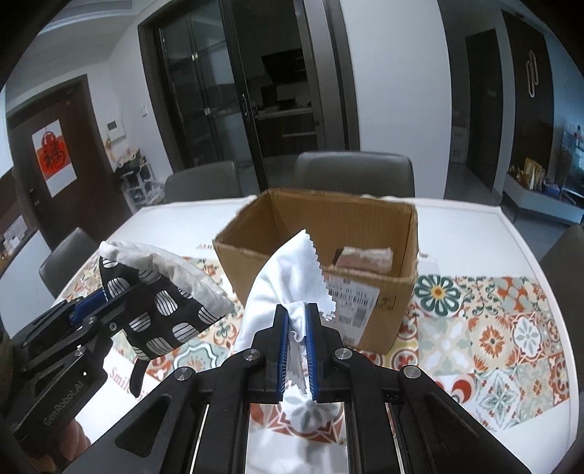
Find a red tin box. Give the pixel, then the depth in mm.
This photo doesn't show any red tin box.
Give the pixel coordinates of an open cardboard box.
(365, 226)
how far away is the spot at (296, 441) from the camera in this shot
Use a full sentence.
As far as I can tell, the spot at (296, 441) is 191mm from the camera.
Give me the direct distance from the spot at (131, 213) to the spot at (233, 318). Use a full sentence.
The Euclidean distance from the spot at (131, 213) to the spot at (233, 318) measures 2128mm.
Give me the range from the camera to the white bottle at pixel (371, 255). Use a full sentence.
I can't see the white bottle here.
